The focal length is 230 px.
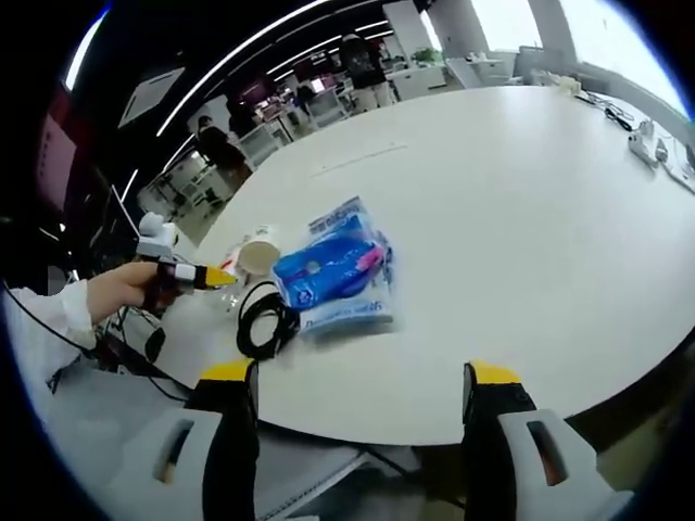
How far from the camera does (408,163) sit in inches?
17.01

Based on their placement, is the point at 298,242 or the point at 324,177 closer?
the point at 298,242

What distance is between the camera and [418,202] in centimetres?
33.7

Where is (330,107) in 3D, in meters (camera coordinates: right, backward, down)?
(-0.354, -2.372, -1.972)

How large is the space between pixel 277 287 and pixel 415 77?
3189 mm

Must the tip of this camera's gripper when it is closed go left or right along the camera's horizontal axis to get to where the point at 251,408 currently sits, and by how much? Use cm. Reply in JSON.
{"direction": "left", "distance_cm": 5.6}

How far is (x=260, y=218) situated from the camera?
0.550 meters

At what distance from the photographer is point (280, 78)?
318.6cm

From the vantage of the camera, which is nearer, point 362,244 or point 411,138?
point 362,244

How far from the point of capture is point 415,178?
1.260ft

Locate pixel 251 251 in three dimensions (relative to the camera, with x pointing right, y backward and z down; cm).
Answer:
(-17.2, -33.9, -2.2)

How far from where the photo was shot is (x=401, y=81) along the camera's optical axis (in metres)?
2.197

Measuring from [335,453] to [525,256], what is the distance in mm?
282

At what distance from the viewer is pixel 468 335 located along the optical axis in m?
0.188

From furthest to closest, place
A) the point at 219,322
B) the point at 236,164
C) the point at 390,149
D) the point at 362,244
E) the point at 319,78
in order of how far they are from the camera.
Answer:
1. the point at 236,164
2. the point at 319,78
3. the point at 390,149
4. the point at 219,322
5. the point at 362,244

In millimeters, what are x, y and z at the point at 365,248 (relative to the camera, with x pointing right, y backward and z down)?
(8, -279, -21)

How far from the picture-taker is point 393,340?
21.7cm

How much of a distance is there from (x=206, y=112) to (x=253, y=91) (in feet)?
9.063

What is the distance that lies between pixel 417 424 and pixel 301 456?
12.1 cm

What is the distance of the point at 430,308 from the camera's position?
22.3 cm

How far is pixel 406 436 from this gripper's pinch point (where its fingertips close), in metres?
0.098

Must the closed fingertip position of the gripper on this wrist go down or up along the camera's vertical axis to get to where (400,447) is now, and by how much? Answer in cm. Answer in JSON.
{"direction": "down", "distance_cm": 10.2}

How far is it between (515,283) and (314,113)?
9.530 feet

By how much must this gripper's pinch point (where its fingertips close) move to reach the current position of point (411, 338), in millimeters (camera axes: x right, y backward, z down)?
(39, -84, 16)

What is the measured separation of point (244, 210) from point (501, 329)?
2.422ft

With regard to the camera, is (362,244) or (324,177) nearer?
(362,244)

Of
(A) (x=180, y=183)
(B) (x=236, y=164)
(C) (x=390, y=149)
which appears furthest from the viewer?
(A) (x=180, y=183)
